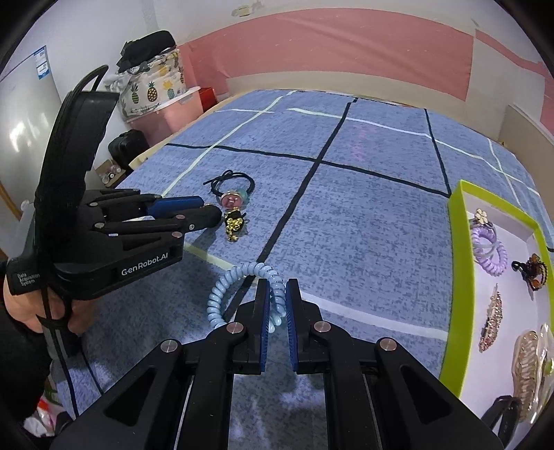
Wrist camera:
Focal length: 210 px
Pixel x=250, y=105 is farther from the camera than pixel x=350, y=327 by 29 cm.
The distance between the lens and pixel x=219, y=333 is 7 cm.
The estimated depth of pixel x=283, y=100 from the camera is 40 cm.
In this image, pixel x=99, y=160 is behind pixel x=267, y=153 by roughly 87 cm.
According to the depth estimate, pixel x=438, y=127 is 28 cm from the camera.
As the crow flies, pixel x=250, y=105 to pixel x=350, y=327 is 46 cm.
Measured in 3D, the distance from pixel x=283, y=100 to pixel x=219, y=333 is 46 cm.
